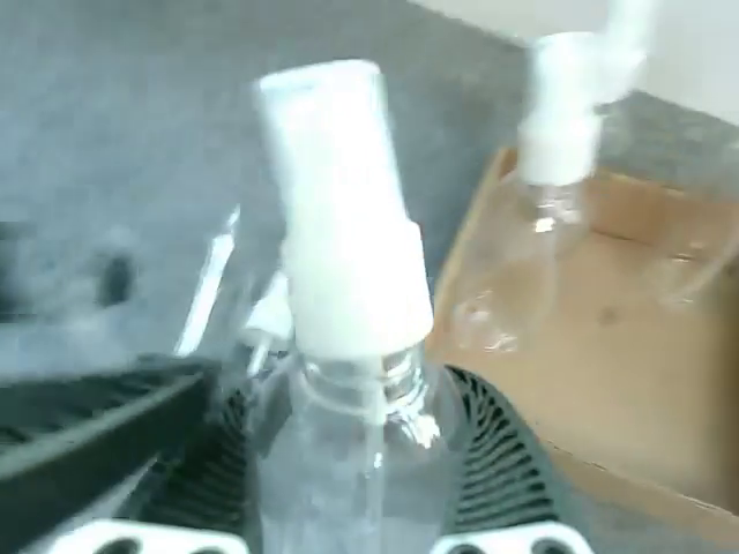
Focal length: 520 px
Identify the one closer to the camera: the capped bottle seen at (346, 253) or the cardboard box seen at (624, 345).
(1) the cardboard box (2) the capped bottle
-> 2
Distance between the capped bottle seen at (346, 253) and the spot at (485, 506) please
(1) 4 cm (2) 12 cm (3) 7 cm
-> 1
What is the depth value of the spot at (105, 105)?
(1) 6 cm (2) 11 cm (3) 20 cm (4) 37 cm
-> 4
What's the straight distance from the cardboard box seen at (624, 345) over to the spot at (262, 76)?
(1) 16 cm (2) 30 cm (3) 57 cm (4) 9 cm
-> 2
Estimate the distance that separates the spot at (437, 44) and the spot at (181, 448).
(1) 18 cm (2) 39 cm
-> 2
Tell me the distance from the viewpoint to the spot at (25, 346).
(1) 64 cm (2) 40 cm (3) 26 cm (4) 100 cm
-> 3
